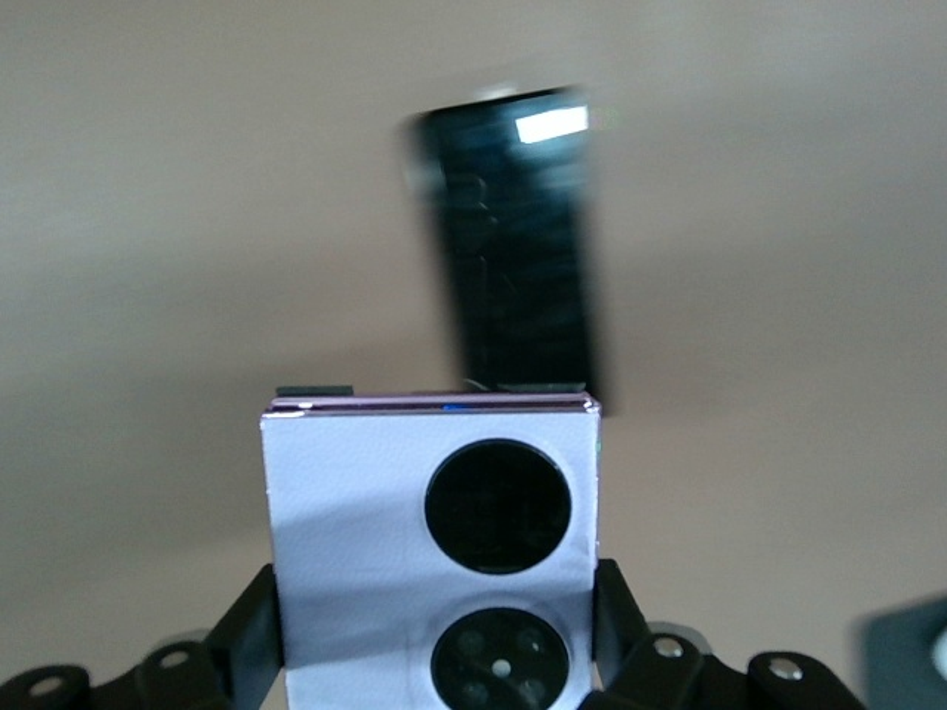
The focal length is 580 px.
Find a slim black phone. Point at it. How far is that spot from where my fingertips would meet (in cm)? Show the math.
Where the fingertips would meet: at (442, 578), depth: about 16.4 cm
Slim black phone: at (505, 159), depth: about 25.9 cm
Ahead = object depth - fingertip depth = 25.9 - 16.4 = 9.5 cm
Right of the fingertips: about 2.3 cm
Down from the fingertips: about -15.4 cm
Straight-line distance = sqrt(ahead^2 + right^2 + down^2) = sqrt(9.5^2 + 2.3^2 + (-15.4)^2) = 18.2 cm
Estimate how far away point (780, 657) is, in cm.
10.1
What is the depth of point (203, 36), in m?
0.23
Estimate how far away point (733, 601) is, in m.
0.36
